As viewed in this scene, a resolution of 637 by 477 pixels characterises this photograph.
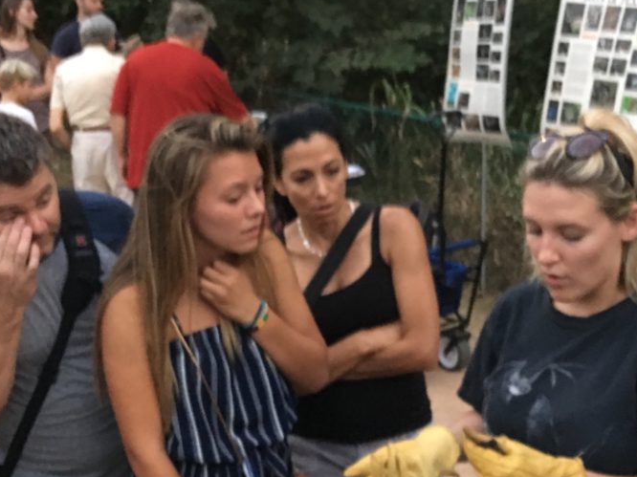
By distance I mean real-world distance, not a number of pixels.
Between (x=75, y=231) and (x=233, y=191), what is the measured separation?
42 cm

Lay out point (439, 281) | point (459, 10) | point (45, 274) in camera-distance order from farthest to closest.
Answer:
1. point (459, 10)
2. point (439, 281)
3. point (45, 274)

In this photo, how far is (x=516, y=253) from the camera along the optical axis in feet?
22.0

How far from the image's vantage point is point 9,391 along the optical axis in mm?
1881

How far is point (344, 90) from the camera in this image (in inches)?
352

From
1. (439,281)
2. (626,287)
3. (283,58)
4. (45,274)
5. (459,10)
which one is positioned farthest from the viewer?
(283,58)

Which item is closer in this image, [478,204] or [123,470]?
[123,470]

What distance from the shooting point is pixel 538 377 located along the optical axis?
1.66 metres

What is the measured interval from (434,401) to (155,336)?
10.7 ft

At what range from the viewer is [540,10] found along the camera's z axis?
8.60 metres

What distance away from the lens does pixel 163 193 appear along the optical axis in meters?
1.81

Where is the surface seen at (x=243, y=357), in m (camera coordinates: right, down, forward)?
(-0.15, 0.24, 1.89)

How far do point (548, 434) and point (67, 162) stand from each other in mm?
8836

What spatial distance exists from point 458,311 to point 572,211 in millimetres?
3994

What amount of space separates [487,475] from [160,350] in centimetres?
64

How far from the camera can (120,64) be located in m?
6.39

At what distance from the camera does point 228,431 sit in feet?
6.08

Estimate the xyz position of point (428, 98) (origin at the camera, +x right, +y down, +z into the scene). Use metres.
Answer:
(1.03, -1.29, 8.96)

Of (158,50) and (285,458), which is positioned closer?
(285,458)

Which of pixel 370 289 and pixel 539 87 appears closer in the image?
pixel 370 289

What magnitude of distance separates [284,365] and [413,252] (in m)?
0.52

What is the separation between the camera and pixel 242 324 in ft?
6.17

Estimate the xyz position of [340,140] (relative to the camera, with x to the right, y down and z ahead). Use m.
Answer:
(0.05, -0.24, 2.34)
